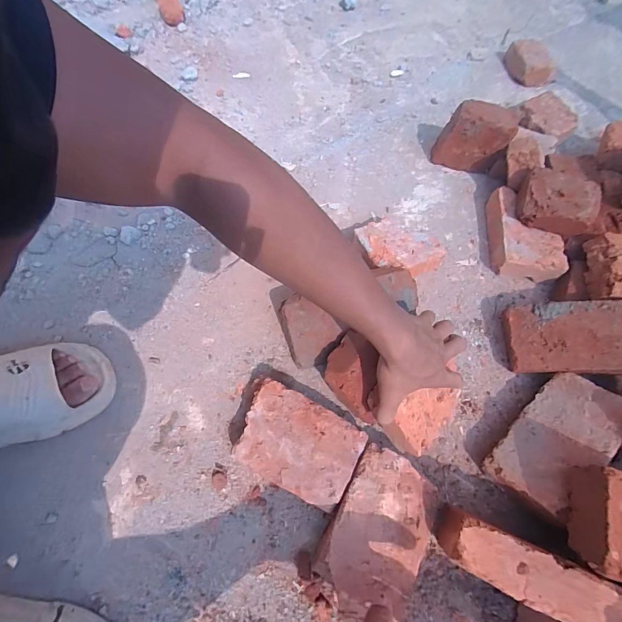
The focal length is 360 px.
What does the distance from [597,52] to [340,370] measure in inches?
39.83

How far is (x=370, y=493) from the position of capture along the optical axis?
16.82 inches

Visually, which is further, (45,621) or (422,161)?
(422,161)

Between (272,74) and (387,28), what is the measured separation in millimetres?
311

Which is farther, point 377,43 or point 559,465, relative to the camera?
point 377,43

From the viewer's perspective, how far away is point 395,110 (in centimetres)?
74.8

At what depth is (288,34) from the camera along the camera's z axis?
2.688ft

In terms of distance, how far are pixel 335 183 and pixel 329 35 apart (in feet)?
1.398

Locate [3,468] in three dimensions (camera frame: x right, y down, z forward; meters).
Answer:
(-0.377, 0.193, 0.446)

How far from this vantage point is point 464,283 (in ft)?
1.982

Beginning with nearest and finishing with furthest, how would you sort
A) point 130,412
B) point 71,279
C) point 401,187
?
point 130,412 → point 71,279 → point 401,187

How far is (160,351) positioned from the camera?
527 mm

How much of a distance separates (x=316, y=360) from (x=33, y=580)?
40.3 centimetres

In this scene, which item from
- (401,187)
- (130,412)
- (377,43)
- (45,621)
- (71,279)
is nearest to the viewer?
(45,621)

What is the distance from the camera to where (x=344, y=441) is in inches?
17.66

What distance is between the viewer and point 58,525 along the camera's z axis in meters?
0.432

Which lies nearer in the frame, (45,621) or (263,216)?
(263,216)

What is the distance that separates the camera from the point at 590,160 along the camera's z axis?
0.673m

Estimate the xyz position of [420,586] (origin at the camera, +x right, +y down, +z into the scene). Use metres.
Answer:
(0.130, 0.327, 0.432)

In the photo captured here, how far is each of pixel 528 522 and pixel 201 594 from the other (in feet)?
1.316

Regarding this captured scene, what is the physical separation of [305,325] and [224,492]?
0.235m

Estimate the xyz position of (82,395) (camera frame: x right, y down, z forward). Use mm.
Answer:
(-296, 109, 471)

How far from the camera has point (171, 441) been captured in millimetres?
480
